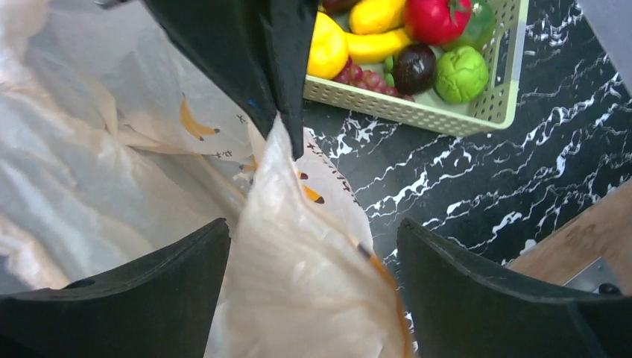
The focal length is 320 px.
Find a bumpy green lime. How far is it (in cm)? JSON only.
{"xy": [461, 66], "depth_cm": 39.7}
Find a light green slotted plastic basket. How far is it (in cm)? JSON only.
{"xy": [496, 112], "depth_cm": 39.7}
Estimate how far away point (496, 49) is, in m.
0.427
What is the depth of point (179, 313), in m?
0.095
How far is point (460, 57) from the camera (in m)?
0.403
